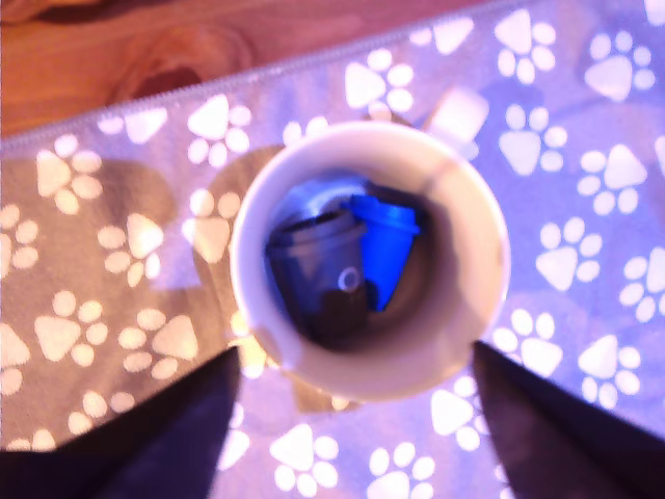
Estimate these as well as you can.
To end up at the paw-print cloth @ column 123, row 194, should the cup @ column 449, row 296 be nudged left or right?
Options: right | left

left

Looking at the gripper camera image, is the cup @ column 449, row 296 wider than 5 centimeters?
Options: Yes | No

Yes

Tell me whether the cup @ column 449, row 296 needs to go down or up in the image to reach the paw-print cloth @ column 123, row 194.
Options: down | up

up

